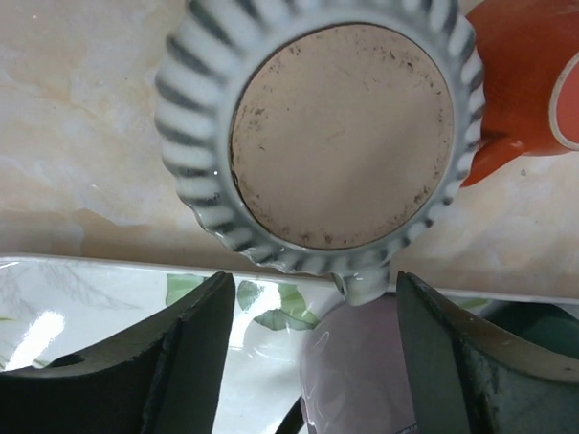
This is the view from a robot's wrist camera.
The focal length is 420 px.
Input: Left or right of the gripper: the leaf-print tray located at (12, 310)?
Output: Left
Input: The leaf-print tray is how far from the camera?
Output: About 7.4 in
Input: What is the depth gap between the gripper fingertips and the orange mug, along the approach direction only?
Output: About 1.7 in
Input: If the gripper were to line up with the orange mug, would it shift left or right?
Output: Right
